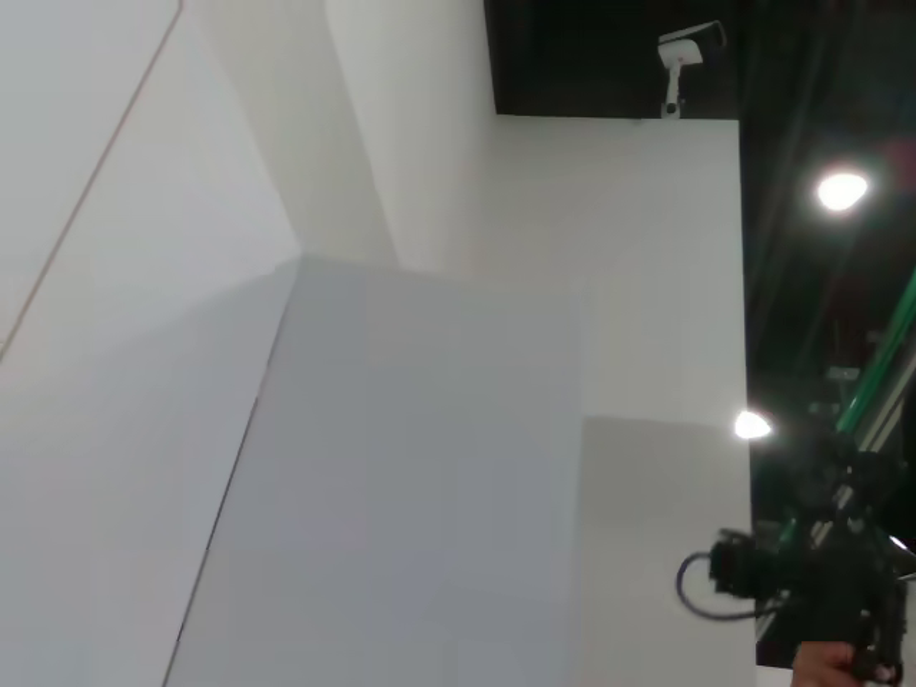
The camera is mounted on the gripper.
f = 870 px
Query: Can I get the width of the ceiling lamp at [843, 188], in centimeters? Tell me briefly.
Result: The span of the ceiling lamp at [843, 188] from edge to edge is 20.3 cm.
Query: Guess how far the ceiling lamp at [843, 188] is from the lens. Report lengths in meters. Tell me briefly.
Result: The ceiling lamp at [843, 188] is at a depth of 3.607 m.
